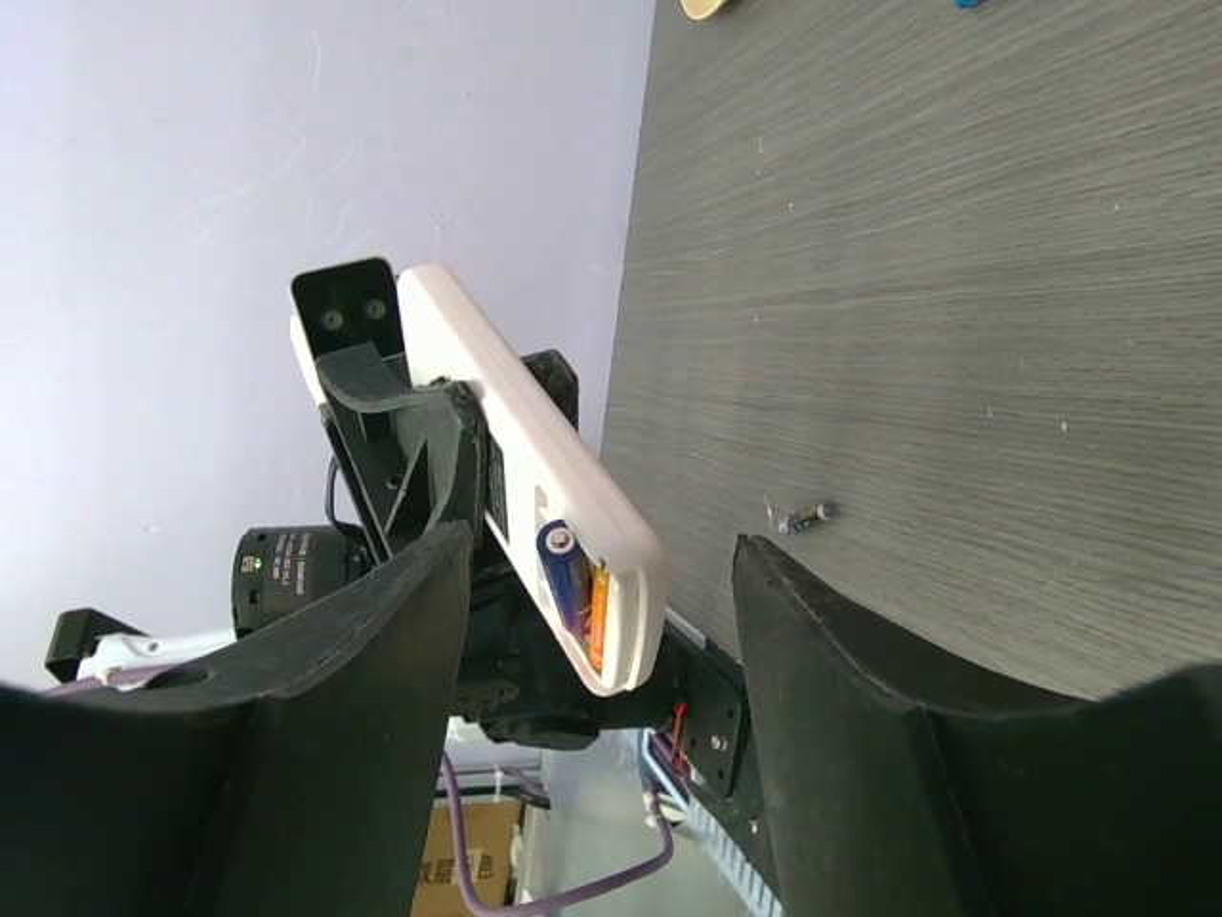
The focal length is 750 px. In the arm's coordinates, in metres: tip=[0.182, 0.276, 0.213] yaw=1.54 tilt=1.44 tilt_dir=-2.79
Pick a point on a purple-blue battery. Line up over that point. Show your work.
Purple-blue battery: pixel (566, 564)
Spot straight below the gripper: (611, 549)
Offset right in the picture ≈ -0.015 m
Offset up in the picture ≈ -0.001 m
Picture right, in the arm's axes = (cos(yaw), sin(yaw)) = (cos(1.54), sin(1.54)) = (0.031, 1.000)
Picture up, in the arm's axes = (-sin(yaw), cos(yaw)) = (-1.000, 0.031)
Move = offset right · picture right + offset up · picture up = -0.015 · (0.031, 1.000) + (-0.001) · (-1.000, 0.031) = (0.001, -0.015) m
New position = tip + move = (0.182, 0.276) + (0.001, -0.015) = (0.183, 0.261) m
Distance to move = √(0.001² + (-0.015)²) = 0.015 m
Lined up before moving (within 0.02 m)? 0.015 < 0.02, so yes
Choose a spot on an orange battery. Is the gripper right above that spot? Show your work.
Orange battery: pixel (600, 591)
Spot straight below the gripper: (611, 549)
Offset right in the picture ≈ -0.013 m
Offset up in the picture ≈ -0.006 m
Picture right, in the arm's axes = (cos(yaw), sin(yaw)) = (cos(1.54), sin(1.54)) = (0.031, 1.000)
Picture up, in the arm's axes = (-sin(yaw), cos(yaw)) = (-1.000, 0.031)
Move = offset right · picture right + offset up · picture up = -0.013 · (0.031, 1.000) + (-0.006) · (-1.000, 0.031) = (0.006, -0.013) m
New position = tip + move = (0.182, 0.276) + (0.006, -0.013) = (0.188, 0.263) m
Distance to move = √(0.006² + (-0.013)²) = 0.014 m
Lined up (within 0.02 m)? 0.014 < 0.02, so yes
